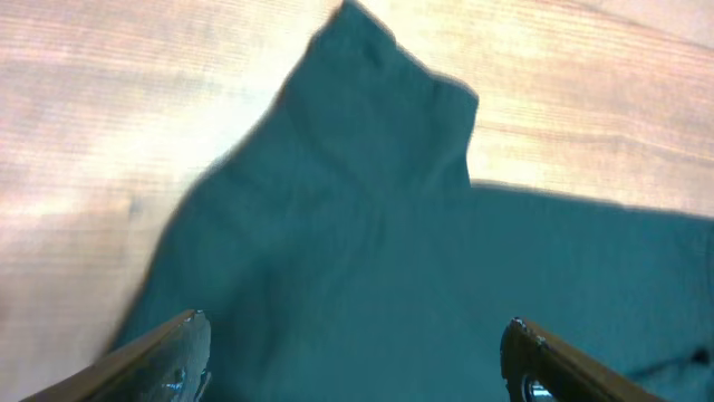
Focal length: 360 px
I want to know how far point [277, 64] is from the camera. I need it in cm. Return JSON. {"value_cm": 28.6}
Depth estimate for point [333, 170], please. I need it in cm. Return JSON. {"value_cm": 29.0}
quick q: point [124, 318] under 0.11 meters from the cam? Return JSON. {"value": false}
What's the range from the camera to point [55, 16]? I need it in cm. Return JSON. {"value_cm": 23.6}
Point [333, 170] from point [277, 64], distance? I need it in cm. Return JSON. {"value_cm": 9.4}
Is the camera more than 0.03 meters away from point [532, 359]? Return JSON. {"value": true}
